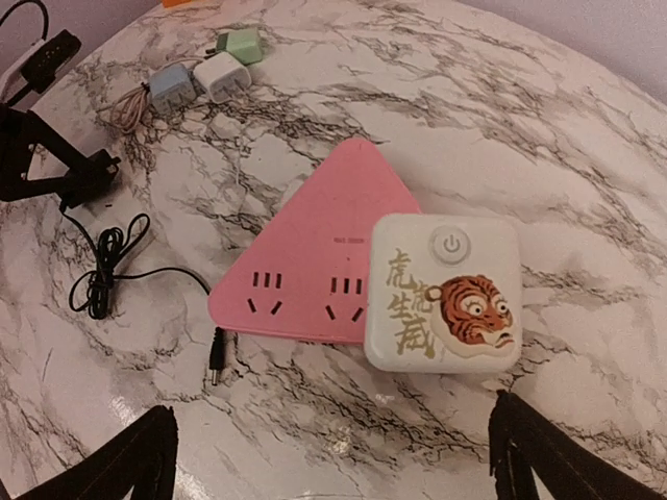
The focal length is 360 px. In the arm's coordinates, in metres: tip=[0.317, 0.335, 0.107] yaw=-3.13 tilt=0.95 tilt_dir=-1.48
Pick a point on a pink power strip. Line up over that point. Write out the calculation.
Pink power strip: at (295, 285)
Spot straight below the gripper: (348, 427)
Gap right in the image: about -0.023 m
Gap up in the image: about 0.071 m
Image right, in the arm's axes = (cos(yaw), sin(yaw)) = (cos(-3.13), sin(-3.13)) = (-1.000, -0.012)
Image up, in the arm's axes = (-sin(yaw), cos(yaw)) = (0.012, -1.000)
Move = gap right * image right + gap up * image up = -0.023 * (-1.000, -0.012) + 0.071 * (0.012, -1.000) = (0.024, -0.071) m
Goal = tip + move = (0.317, 0.335) + (0.024, -0.071) = (0.341, 0.264) m
Length of the move = sqrt(0.024^2 + (-0.071)^2) = 0.075 m
Already lined up (within 0.02 m)? 0.075 >= 0.02, so no
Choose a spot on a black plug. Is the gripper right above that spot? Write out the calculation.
Black plug: at (216, 358)
Spot straight below the gripper: (348, 427)
Gap right in the image: about -0.078 m
Gap up in the image: about 0.040 m
Image right, in the arm's axes = (cos(yaw), sin(yaw)) = (cos(-3.13), sin(-3.13)) = (-1.000, -0.012)
Image up, in the arm's axes = (-sin(yaw), cos(yaw)) = (0.012, -1.000)
Move = gap right * image right + gap up * image up = -0.078 * (-1.000, -0.012) + 0.040 * (0.012, -1.000) = (0.078, -0.039) m
Goal = tip + move = (0.317, 0.335) + (0.078, -0.039) = (0.395, 0.296) m
Length of the move = sqrt(0.078^2 + (-0.039)^2) = 0.087 m
Lined up (within 0.02 m)? 0.087 >= 0.02, so no
